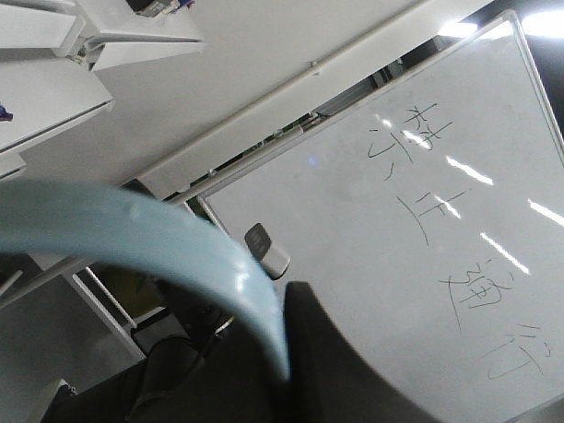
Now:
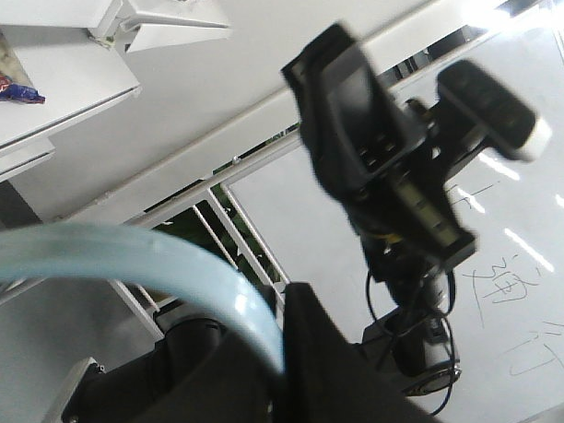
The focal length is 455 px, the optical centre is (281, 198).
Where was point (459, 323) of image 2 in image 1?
[437, 328]
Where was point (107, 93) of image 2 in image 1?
[79, 108]
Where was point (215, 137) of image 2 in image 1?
[191, 150]
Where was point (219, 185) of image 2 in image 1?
[195, 198]
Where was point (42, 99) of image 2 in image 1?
[10, 116]
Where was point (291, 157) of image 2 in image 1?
[268, 167]
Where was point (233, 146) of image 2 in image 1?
[210, 157]
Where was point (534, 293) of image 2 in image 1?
[509, 297]
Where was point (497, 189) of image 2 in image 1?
[470, 195]
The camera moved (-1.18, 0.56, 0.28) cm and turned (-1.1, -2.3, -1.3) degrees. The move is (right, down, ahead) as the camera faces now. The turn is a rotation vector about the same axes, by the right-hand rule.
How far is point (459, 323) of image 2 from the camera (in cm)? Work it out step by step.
In image 1: (437, 328)
Lens distortion: small
Corrected for the turn = (437, 328) rotated by (1.1, 2.3, 1.3) degrees = (454, 324)
Disparity in x = 454 − 459 = -5 px, too small to triangulate
Estimated depth ≈ 128.3 cm
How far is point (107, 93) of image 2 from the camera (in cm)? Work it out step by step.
In image 1: (79, 108)
Lens distortion: small
Corrected for the turn = (79, 108) rotated by (1.1, 2.3, 1.3) degrees = (102, 96)
Disparity in x = 102 − 107 = -5 px, too small to triangulate
Estimated depth ≈ 102.9 cm
